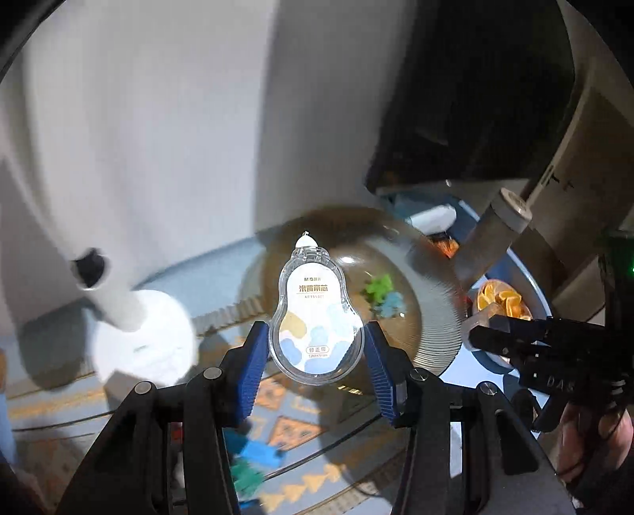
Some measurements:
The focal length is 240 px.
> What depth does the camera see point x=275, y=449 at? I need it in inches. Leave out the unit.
7.8
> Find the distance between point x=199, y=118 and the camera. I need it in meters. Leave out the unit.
0.188
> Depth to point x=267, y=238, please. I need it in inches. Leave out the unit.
14.7
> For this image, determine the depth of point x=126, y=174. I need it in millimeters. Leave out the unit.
182
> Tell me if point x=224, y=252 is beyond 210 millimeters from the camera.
yep
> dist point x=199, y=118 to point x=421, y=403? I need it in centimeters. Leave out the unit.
26.8
